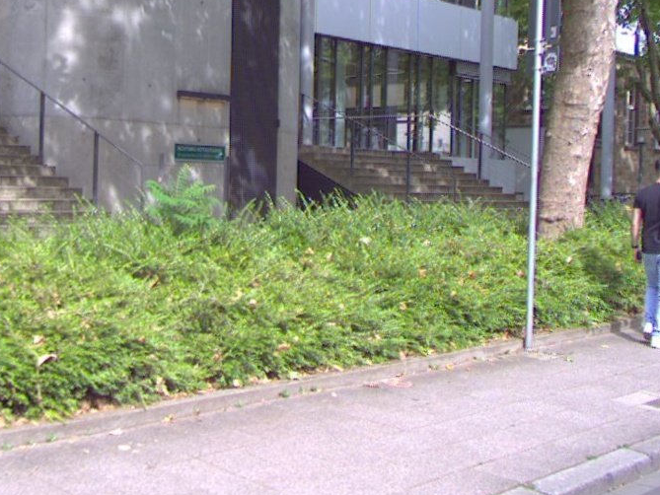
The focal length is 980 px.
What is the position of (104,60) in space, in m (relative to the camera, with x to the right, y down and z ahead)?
(-3.59, -2.87, 15.23)

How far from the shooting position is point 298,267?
7.74m

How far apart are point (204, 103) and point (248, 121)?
1213mm

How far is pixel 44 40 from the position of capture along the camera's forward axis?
587 inches

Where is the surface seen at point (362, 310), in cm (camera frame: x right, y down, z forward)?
(22, 45, 771)

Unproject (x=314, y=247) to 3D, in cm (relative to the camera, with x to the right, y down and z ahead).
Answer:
(-16, 0, 891)

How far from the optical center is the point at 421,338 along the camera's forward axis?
324 inches

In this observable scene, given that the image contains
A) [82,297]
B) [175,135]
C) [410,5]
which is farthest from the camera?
[410,5]

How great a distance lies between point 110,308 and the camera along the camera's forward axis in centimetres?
574

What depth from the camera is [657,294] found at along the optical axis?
1014 cm

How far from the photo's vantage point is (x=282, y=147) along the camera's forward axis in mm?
18833

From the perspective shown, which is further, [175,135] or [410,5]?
[410,5]

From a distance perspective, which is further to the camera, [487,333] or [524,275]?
[524,275]

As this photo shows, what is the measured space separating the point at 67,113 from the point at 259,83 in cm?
438

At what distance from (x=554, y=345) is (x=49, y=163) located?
346 inches

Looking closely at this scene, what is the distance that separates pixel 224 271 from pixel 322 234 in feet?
5.04

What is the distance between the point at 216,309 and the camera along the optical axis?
6.70m

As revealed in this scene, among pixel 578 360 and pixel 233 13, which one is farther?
pixel 233 13

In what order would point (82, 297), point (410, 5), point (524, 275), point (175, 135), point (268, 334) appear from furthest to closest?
point (410, 5), point (175, 135), point (524, 275), point (268, 334), point (82, 297)

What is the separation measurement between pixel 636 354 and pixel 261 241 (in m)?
3.28

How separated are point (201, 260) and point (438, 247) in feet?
10.7

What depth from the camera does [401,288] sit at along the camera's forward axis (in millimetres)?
8469

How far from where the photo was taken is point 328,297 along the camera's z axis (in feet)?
25.2
